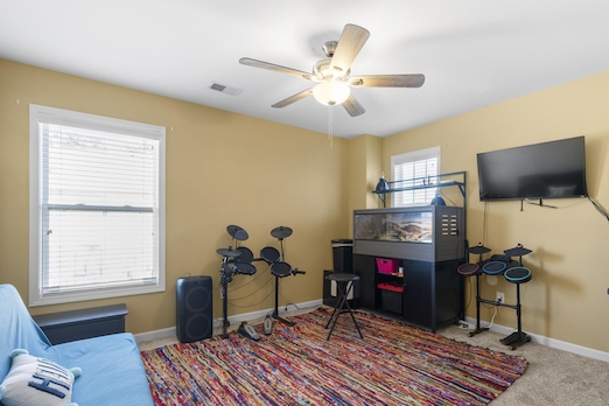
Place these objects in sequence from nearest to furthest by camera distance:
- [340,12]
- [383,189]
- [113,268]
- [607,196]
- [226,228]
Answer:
[340,12]
[607,196]
[113,268]
[226,228]
[383,189]

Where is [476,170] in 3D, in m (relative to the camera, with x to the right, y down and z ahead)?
(2.05, -0.38, 3.53)

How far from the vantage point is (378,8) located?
6.44 feet

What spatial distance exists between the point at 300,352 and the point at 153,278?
68.6 inches

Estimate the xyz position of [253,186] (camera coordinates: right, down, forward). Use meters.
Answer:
(-0.63, -0.21, 4.09)

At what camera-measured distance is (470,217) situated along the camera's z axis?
11.9 ft

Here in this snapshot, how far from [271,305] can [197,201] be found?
1.65 meters

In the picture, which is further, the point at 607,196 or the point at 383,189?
the point at 383,189

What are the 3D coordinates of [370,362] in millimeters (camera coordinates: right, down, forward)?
(592, 1411, 2673)

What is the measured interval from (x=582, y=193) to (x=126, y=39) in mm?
3987

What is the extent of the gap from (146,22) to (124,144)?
1470 millimetres

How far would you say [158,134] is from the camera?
11.4ft

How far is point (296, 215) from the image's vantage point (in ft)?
14.6

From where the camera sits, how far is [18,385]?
55.3 inches

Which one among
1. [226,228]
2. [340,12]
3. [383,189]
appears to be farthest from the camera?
[383,189]

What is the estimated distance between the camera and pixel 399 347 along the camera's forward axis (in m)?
2.96

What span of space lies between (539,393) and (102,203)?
4057mm

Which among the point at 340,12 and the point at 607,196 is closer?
the point at 340,12

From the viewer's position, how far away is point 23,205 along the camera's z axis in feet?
9.46

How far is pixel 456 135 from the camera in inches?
147

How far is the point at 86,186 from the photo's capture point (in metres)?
3.15

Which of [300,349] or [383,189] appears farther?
[383,189]

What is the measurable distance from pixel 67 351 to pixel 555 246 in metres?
4.10
